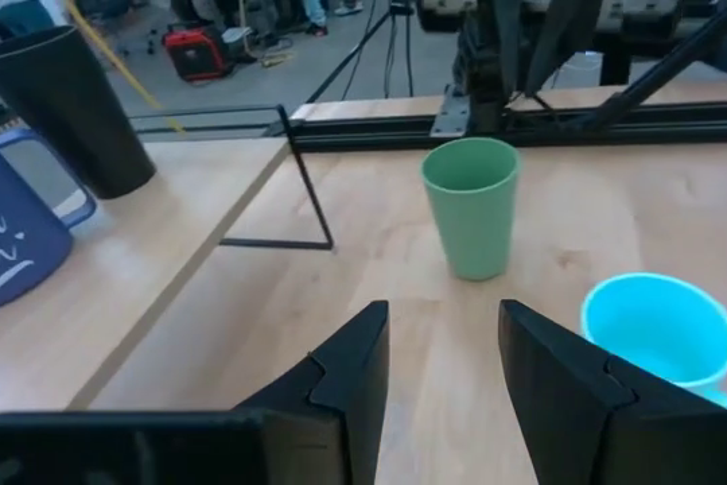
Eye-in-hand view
To reach the blue-purple mug at (20, 236) starting at the green cup, which would be the wrong way to move in the image, left or right?
Right
Which way must the camera pan, right or left, for the black tumbler to arrive at the middle of the frame?
Left
Suppose the camera were aimed squarely at the green cup. Which way, right or left, should it pan to center the cyan mug at (654, 321)?
Right
Sweeping a sheet leftward across the whole view, which ends up covered first: the black tumbler or the cyan mug at (654, 321)?
The cyan mug
Suppose the blue-purple mug at (20, 236) and a cup placed at the exact middle of the image trade positions. Which way does the blue-purple mug at (20, 236) travel, left or right?
Right
